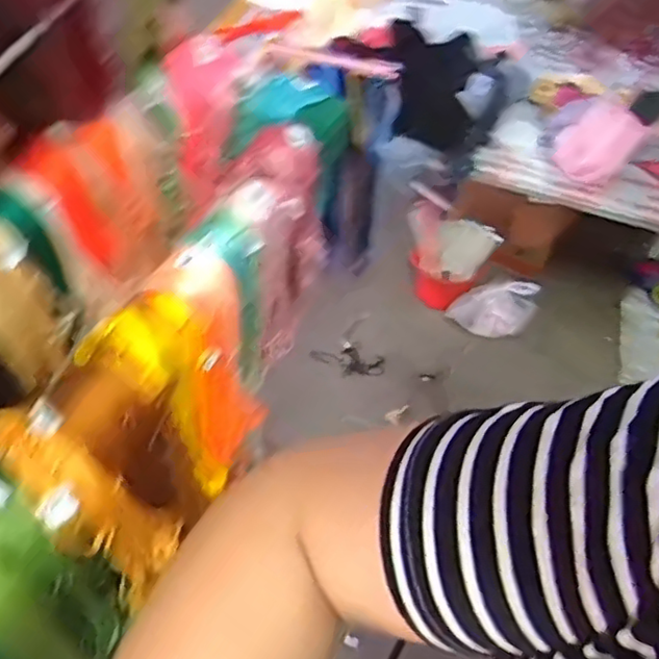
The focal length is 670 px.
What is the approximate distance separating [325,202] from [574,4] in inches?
36.02

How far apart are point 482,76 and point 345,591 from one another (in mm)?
1423

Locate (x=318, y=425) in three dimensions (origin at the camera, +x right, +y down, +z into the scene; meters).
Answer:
(-0.032, 0.260, 1.809)

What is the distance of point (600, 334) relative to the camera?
1928 mm

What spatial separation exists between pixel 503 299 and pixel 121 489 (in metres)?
1.457

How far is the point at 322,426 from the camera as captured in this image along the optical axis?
180.7 cm

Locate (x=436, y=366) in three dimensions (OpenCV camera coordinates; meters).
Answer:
(0.292, 0.102, 1.827)

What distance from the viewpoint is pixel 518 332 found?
184.5 centimetres

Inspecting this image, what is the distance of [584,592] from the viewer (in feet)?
0.743

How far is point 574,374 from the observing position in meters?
1.851

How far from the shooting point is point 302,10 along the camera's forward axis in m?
1.834

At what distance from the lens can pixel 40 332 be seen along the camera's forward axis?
1.996 ft

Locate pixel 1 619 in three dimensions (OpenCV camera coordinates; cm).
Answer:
(-21.3, 18.8, 42.8)

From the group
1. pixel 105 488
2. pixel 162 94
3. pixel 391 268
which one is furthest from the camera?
pixel 391 268

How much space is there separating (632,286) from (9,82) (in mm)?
1892

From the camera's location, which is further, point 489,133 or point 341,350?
point 341,350

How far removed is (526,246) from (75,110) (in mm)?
1571

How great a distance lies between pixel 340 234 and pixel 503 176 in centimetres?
37.5

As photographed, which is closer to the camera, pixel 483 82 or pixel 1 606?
pixel 1 606

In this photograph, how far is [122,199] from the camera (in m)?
0.672

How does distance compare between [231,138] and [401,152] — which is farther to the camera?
[401,152]

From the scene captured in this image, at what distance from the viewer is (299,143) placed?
2.204 ft

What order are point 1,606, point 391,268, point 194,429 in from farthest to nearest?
point 391,268
point 194,429
point 1,606
